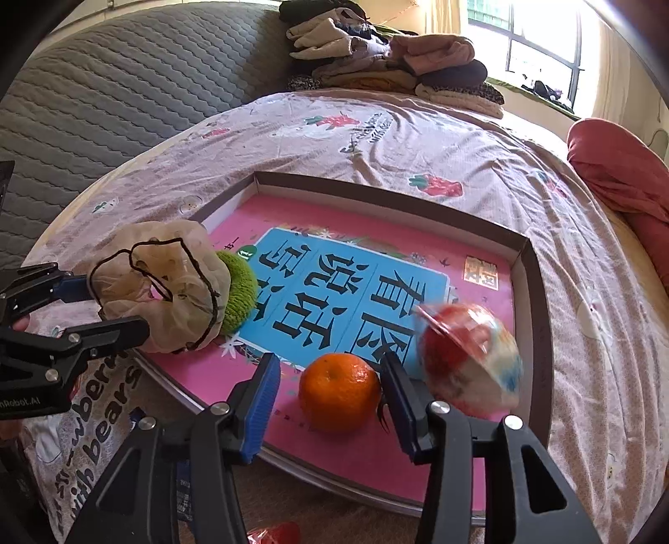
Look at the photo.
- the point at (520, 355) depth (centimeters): 14
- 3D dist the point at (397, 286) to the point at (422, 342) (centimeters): 8
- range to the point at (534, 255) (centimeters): 17
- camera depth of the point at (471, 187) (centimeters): 29
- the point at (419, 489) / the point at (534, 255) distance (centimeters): 20
